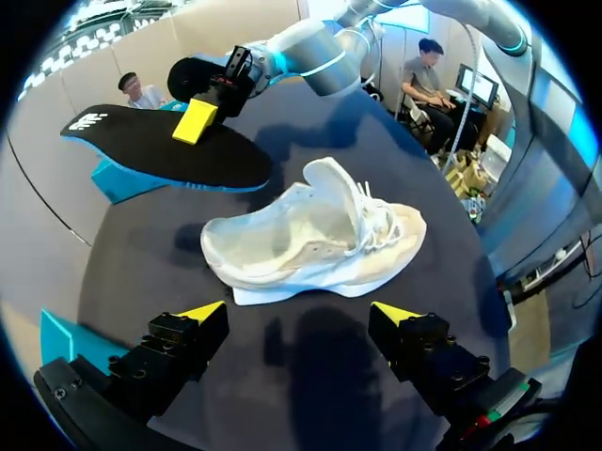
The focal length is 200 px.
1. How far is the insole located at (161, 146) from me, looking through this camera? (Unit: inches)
4.4 inches
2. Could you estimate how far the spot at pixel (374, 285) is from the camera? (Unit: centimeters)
23.5 centimeters
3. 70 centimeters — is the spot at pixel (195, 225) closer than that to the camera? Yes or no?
Yes
